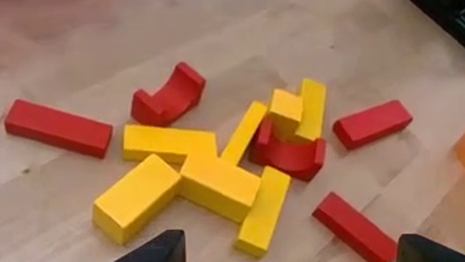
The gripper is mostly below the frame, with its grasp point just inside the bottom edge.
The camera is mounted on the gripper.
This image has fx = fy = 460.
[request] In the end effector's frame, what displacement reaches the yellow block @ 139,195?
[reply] left 8.8 cm, down 6.7 cm, forward 20.3 cm
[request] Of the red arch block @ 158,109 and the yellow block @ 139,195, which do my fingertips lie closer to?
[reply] the yellow block
